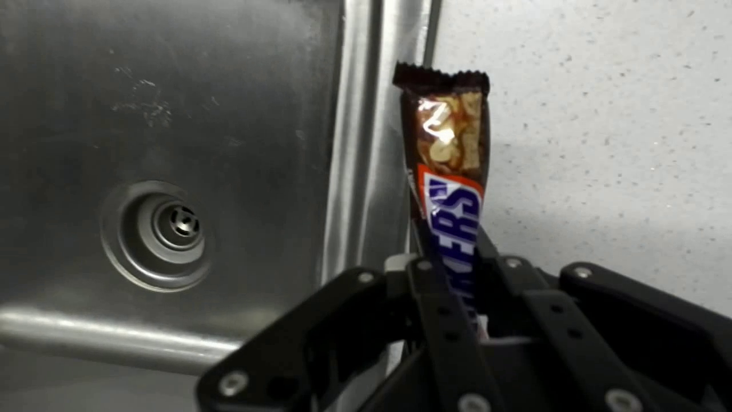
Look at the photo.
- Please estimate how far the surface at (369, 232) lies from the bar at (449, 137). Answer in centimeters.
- ~12.5cm
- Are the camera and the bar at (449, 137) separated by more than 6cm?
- yes
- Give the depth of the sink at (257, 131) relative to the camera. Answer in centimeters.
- Roughly 37.7cm from the viewpoint.
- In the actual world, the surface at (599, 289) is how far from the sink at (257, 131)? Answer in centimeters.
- Close to 32.3cm.
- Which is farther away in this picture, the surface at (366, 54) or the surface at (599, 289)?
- The surface at (366, 54) is the more distant one.
